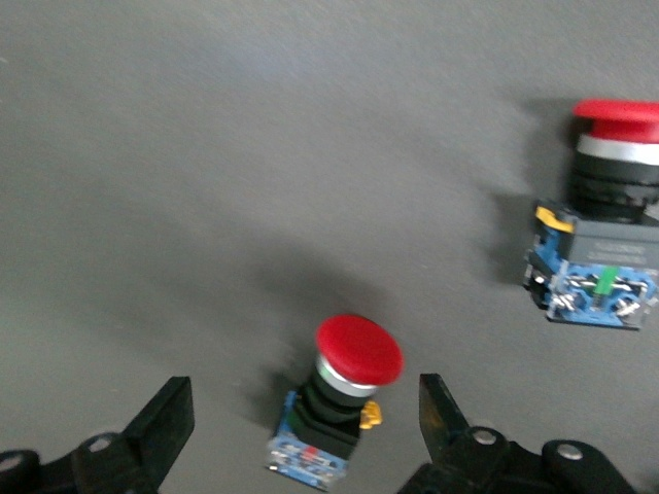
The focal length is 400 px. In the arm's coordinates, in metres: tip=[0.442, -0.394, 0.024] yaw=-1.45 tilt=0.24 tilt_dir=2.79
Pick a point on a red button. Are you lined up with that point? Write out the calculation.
Red button: at (340, 401)
Going straight down, the gripper lands at: (311, 387)
Offset right in the picture ≈ 0.013 m
Offset up in the picture ≈ -0.005 m
Picture right, in the arm's axes = (cos(yaw), sin(yaw)) = (cos(-1.45), sin(-1.45)) = (0.121, -0.993)
Picture up, in the arm's axes = (-sin(yaw), cos(yaw)) = (0.993, 0.121)
Move = offset right · picture right + offset up · picture up = 0.013 · (0.121, -0.993) + (-0.005) · (0.993, 0.121) = (-0.003, -0.014) m
Goal = tip + move = (0.442, -0.394) + (-0.003, -0.014) = (0.439, -0.408) m
Distance to move = √((-0.003)² + (-0.014)²) = 0.014 m
Lined up (within 0.02 m)? 0.014 < 0.02, so yes
